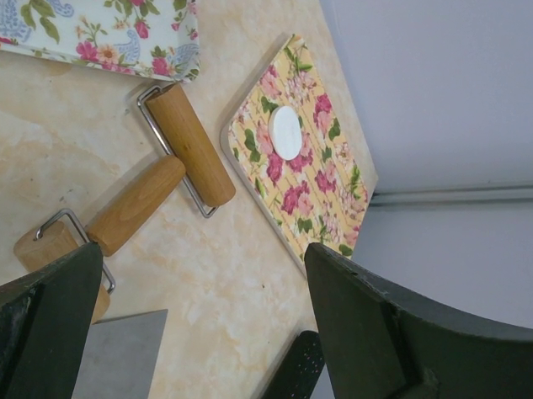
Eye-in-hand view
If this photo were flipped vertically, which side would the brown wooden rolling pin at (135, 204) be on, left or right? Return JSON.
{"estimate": "left"}

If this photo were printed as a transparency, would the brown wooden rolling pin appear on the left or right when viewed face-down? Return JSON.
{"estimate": "right"}

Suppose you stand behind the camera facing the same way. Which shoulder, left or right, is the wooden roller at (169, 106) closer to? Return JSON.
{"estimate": "left"}

